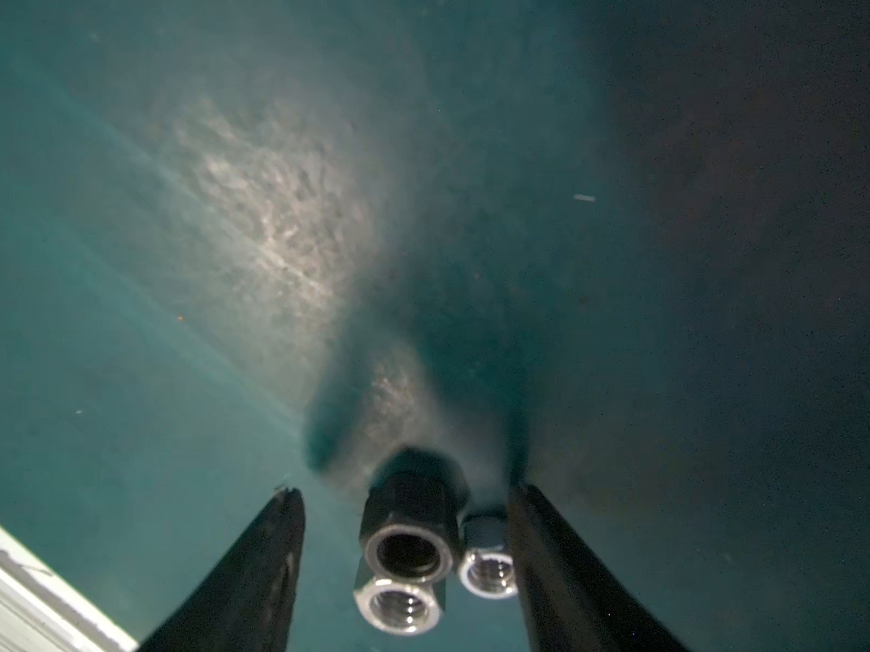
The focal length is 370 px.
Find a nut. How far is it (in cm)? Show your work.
Location: (403, 607)
Edge pixels: (354, 589), (442, 615)
Size in pixels = sqrt((442 - 354)**2 + (615 - 589)**2) = 92 px
Physical size ~ 2.5 cm
Depth = focal length * physical size / size in pixels = 370 * 2.5 / 92 = 10.1 cm
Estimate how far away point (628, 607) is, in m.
0.064
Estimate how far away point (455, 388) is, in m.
0.088
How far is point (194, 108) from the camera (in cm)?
7.1
